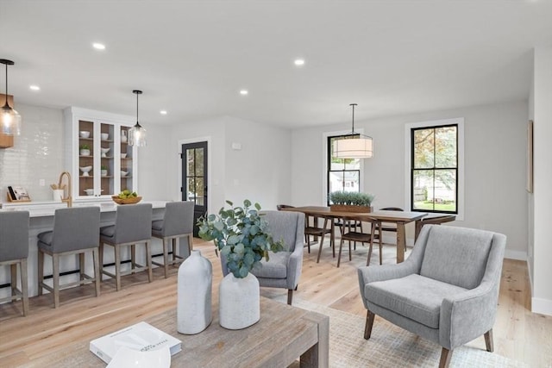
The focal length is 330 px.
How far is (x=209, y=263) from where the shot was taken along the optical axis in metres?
1.69

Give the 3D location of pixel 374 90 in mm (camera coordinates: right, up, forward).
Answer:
(1361, 1283, 4527)

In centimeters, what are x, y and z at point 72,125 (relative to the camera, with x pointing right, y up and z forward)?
(-343, 99, 553)

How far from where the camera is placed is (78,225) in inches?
128

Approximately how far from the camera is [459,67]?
3619 millimetres

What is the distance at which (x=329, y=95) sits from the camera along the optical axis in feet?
15.6

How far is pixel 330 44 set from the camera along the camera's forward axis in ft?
9.89

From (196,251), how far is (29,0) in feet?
7.14

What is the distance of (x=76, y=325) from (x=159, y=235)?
148 centimetres

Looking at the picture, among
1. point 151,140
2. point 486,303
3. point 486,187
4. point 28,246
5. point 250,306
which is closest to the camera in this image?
point 250,306

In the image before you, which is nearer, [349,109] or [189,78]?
[189,78]

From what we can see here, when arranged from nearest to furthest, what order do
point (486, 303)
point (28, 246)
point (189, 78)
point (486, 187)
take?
point (486, 303) → point (28, 246) → point (189, 78) → point (486, 187)

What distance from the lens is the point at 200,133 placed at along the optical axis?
6.68m

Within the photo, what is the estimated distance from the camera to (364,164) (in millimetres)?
6660

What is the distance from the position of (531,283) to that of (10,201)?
23.0 ft

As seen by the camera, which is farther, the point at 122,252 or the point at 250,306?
the point at 122,252

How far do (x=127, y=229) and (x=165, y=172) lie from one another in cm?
374

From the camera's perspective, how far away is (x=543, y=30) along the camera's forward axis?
107 inches

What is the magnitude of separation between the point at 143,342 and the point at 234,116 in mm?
5270

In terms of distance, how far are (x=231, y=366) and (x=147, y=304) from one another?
2.26m

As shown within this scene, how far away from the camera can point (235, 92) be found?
4629mm

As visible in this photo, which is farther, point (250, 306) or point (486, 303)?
point (486, 303)

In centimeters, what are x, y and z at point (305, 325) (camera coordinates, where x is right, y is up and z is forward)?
(15, -73, 169)
